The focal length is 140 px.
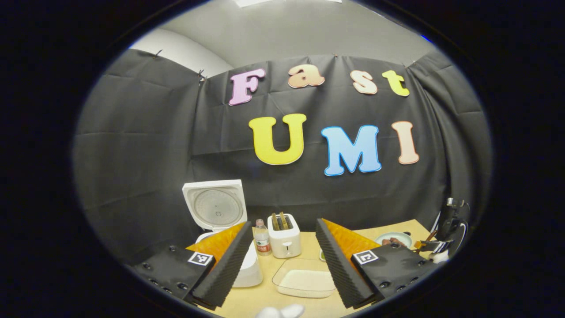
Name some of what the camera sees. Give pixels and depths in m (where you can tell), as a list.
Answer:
- white rice cooker (248, 270)
- small bottle (261, 238): 0.525 m
- white toaster (284, 237): 0.471 m

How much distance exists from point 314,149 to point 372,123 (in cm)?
41.2

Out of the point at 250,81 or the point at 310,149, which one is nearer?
the point at 310,149

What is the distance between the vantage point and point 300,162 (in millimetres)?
799

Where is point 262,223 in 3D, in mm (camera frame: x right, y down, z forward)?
(-83, 305, 544)

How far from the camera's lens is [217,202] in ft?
1.696

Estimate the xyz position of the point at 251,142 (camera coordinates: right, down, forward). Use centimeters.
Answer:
(-19.0, -12.7, 85.8)

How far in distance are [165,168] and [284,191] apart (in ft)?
2.724

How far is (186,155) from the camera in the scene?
90.2 cm

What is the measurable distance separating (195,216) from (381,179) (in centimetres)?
100.3

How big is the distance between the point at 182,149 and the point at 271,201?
0.787 m

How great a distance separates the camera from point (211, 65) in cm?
170.4

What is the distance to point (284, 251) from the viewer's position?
0.473 meters

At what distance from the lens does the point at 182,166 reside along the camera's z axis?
86.4cm

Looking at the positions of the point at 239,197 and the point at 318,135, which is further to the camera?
the point at 318,135

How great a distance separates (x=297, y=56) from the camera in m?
0.829

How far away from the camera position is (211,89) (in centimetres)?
98.8
